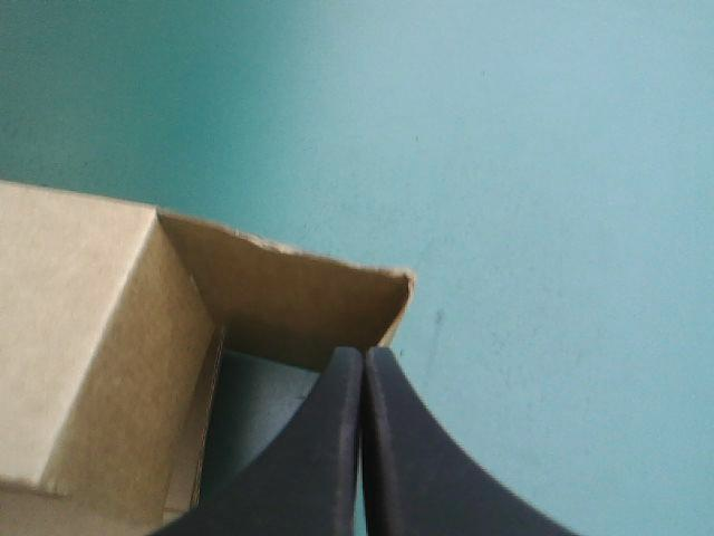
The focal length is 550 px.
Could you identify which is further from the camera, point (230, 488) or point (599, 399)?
point (599, 399)

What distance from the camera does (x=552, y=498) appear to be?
0.353 m

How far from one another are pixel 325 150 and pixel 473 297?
0.163 m

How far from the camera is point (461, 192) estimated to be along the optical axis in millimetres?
431

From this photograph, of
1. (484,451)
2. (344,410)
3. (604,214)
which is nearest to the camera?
(344,410)

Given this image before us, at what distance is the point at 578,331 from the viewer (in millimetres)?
394

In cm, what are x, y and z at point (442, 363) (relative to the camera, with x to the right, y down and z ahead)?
(6.0, 8.4, 38.1)

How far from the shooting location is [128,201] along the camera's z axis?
0.413m

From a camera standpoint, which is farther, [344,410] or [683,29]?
[683,29]

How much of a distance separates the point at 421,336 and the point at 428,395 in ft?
0.132

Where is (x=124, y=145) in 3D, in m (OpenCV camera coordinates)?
(-0.180, -0.075, 0.432)

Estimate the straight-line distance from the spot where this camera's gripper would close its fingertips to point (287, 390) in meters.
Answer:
0.260

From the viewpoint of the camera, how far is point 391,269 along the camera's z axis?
0.405 metres

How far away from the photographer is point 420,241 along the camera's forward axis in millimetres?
414

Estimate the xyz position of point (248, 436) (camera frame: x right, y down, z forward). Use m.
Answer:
(-0.070, 0.125, 0.358)

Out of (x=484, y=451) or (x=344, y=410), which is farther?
(x=484, y=451)

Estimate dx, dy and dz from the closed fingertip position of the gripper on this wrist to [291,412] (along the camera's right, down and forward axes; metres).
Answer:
(-0.044, 0.080, 0.242)

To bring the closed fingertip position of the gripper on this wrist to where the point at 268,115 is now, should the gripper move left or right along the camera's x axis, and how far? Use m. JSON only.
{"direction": "left", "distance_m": 0.072}

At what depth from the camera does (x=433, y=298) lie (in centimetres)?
39.8

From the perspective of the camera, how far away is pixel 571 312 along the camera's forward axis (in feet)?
1.308

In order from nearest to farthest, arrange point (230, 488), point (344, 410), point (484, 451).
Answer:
point (230, 488)
point (344, 410)
point (484, 451)

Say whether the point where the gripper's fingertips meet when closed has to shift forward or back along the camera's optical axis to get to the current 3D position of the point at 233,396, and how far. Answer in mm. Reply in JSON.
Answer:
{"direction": "forward", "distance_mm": 244}

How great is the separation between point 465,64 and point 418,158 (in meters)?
0.103

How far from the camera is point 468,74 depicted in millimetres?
474

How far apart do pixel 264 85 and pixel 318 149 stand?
75 mm

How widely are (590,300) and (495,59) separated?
221 millimetres

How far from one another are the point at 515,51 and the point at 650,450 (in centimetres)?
33.0
